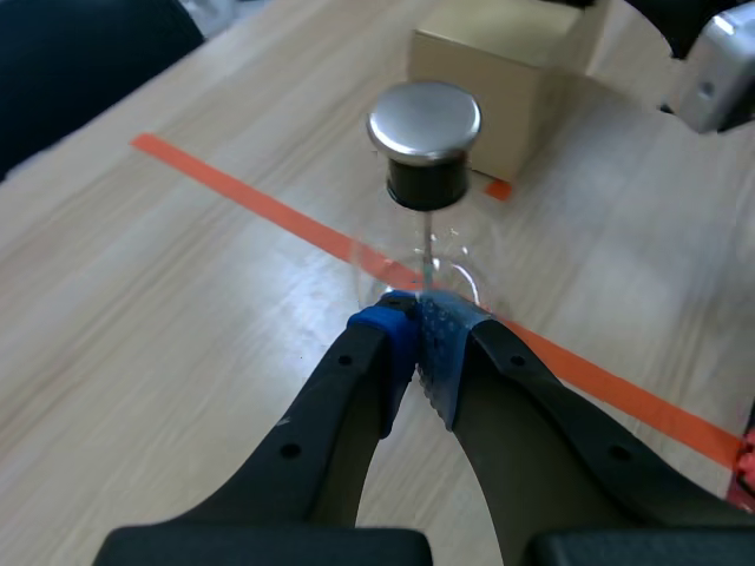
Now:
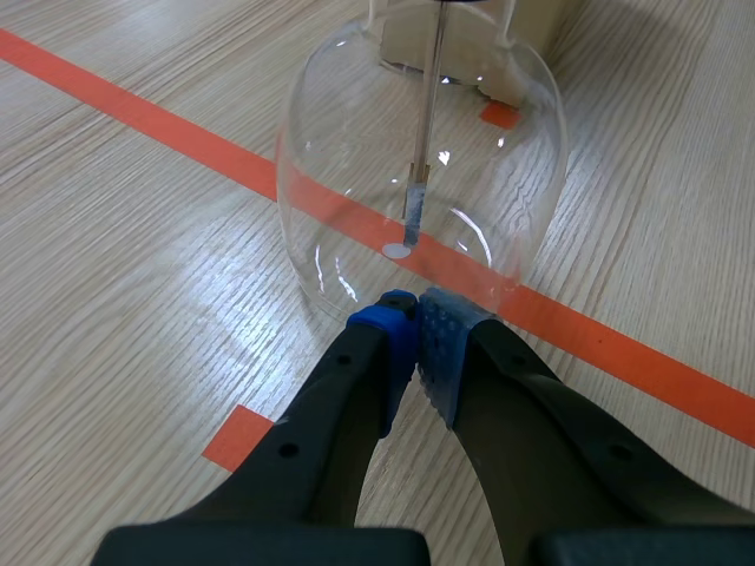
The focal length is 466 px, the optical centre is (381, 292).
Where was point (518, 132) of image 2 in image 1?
[510, 203]
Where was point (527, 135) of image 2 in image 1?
[517, 205]
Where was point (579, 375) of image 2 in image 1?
hidden
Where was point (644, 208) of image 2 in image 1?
[593, 258]
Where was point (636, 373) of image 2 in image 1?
[567, 370]
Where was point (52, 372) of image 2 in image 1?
[234, 368]
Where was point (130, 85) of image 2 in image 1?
[253, 182]
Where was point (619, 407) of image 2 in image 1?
hidden
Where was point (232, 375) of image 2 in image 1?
hidden
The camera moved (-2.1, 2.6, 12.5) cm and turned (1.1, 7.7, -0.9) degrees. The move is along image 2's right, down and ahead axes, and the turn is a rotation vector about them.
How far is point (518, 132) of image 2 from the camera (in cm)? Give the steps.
Same point in image 1: (510, 203)
Lens distortion: small
With the camera's turn undone = (510, 203) rotated by (-1.1, -7.7, 0.9) degrees = (446, 216)
Parallax in y = 216 - 132 = 84 px
Pixels from centre = 216 - 292 = -76 px
Depth = (focal length * move down - pixels from centre * move ahead) / parallax = (466 * 2.6 - (-76) * 12.5) / 84 = (1211.6 - (-950)) / 84 = 2161.6 / 84 = 25.7 cm
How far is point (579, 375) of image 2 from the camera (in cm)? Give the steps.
Same point in image 1: hidden, so can't triangulate
Depth ≈ 17.2 cm
